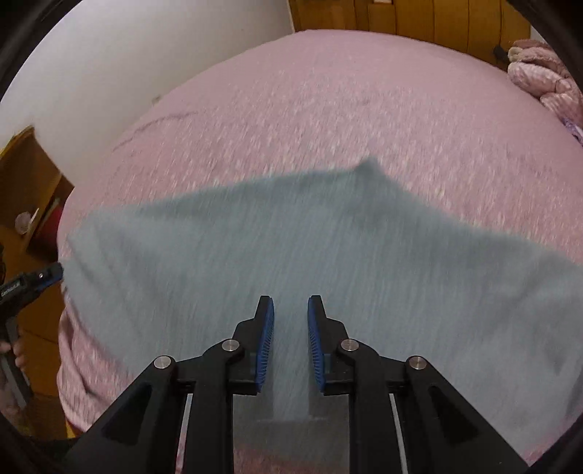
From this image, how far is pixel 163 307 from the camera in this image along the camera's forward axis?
0.420ft

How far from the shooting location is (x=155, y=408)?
42 millimetres

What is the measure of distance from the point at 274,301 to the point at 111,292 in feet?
0.484

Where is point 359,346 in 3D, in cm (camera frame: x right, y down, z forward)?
(2.4, 3.6, 7.2)

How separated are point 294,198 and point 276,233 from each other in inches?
1.16

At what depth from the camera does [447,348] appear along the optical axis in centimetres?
8.7

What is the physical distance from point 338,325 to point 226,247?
3.51 inches

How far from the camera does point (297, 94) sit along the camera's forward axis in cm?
24.2

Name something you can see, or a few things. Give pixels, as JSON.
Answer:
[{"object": "bundled pink quilt", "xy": [547, 80]}]

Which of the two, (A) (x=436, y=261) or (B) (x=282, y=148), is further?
(B) (x=282, y=148)

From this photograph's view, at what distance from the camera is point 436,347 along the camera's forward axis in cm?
8.9

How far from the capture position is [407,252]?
11.9cm

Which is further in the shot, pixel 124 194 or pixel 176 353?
pixel 124 194

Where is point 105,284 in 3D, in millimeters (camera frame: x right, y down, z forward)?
(-169, 35, 150)

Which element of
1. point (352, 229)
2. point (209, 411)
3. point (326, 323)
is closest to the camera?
point (209, 411)

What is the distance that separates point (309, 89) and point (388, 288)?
0.271 metres

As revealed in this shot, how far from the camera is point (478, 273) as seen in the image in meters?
0.101

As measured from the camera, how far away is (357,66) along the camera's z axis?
0.306 metres
